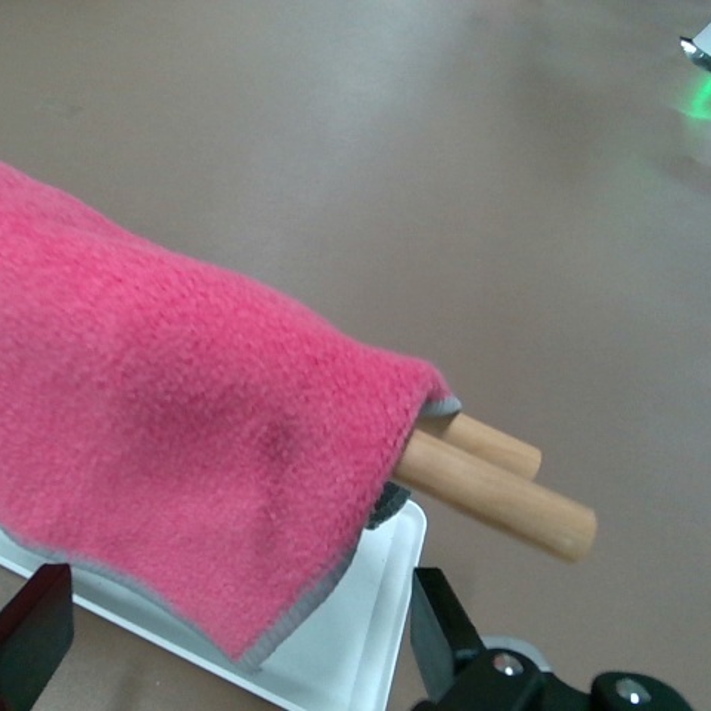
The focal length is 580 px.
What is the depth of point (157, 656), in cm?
21.3
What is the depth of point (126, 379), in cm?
13.5
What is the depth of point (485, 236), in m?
0.470
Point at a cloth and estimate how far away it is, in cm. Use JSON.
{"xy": [172, 415], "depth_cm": 13.8}
